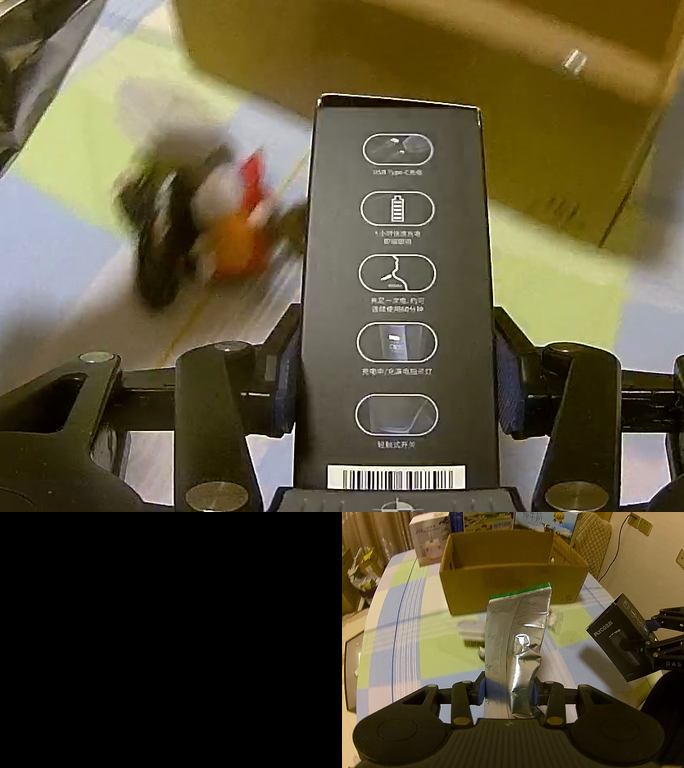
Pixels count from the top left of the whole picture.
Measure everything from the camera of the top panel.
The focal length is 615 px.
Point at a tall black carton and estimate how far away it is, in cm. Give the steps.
Position in the image: (397, 287)
Opposite edges: (302, 293), (490, 293)
Size in the image = 490 − 302 = 188 px
Physical size ≈ 3.7 cm
Depth = focal length × physical size / size in the image = 615 × 3.7 / 188 = 12.1 cm
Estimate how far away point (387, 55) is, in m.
0.33
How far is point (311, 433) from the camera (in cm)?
10.3
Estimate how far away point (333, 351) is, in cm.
11.2
